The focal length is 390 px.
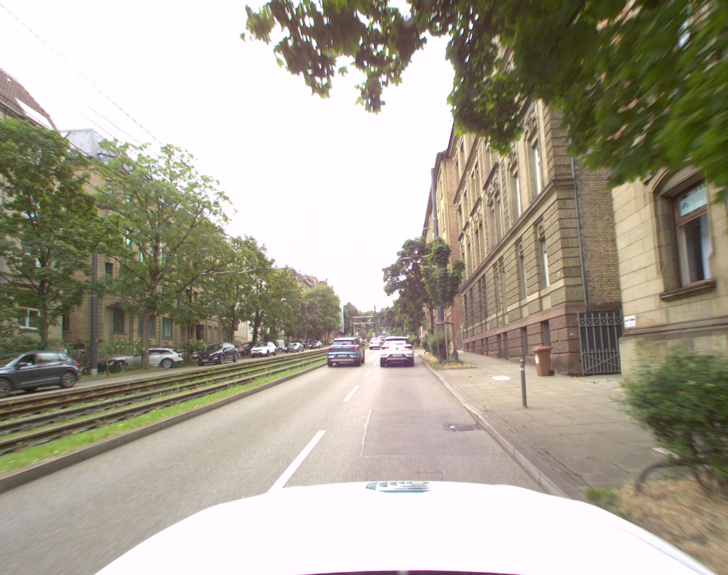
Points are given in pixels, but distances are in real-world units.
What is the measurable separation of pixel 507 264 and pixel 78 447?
16.5 meters

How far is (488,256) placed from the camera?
20.6 meters

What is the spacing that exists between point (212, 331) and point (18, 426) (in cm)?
4478

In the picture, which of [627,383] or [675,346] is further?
[627,383]

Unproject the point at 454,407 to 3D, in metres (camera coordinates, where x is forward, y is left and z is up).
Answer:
(8.13, -1.98, -2.57)

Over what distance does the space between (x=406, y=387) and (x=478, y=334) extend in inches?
557

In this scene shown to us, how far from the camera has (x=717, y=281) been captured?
597cm

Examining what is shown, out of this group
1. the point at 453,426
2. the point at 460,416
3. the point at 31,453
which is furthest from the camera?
the point at 460,416

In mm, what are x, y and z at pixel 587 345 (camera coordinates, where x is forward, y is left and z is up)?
(11098, -6704, -1698)

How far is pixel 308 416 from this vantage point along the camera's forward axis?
753 centimetres

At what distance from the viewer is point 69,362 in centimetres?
1734

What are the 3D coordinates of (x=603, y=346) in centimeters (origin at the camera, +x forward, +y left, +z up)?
(1101, -716, -173)

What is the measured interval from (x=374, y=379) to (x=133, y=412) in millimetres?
7567

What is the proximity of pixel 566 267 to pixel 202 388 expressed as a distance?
12.4 metres

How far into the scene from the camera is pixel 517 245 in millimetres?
16520

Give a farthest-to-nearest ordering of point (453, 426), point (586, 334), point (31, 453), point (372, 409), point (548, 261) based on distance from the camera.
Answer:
point (548, 261) > point (586, 334) > point (372, 409) > point (453, 426) > point (31, 453)

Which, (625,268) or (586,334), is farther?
(586,334)

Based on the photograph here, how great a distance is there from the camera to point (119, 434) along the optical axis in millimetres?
5892

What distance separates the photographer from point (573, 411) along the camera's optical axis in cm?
628

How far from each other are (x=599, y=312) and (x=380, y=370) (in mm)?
9486

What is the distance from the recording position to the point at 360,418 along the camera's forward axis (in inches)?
286

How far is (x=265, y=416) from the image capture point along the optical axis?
7.78m

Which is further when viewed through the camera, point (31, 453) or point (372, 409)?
point (372, 409)
